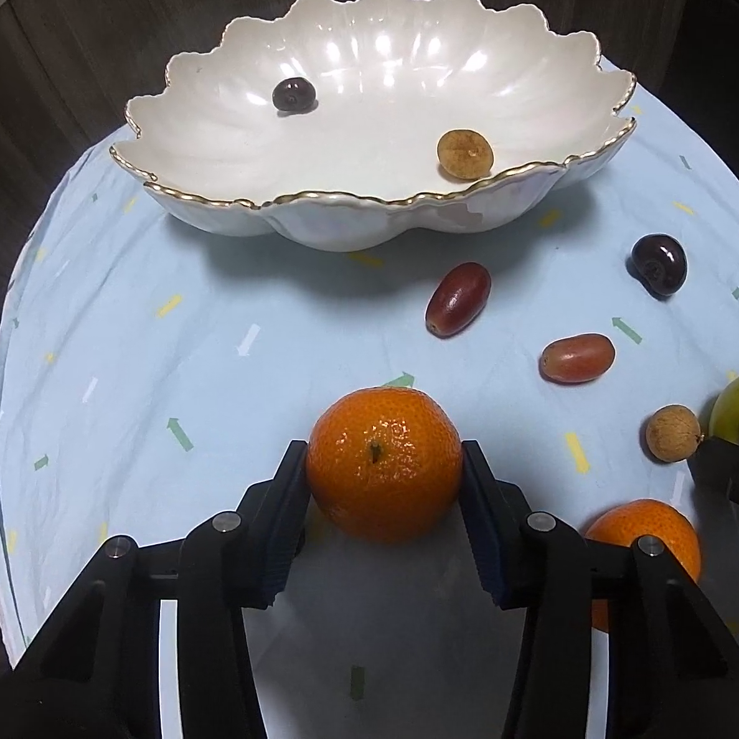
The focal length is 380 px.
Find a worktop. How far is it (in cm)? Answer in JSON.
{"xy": [151, 366], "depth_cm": 15.5}
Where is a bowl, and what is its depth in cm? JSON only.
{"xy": [213, 216], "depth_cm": 12.1}
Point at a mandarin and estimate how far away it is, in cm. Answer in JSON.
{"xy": [385, 462], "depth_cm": 9.4}
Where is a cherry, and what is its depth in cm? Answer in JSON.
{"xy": [292, 95], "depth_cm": 20.9}
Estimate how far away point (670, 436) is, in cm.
10.7
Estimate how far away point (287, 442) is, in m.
0.137
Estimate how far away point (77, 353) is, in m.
0.162
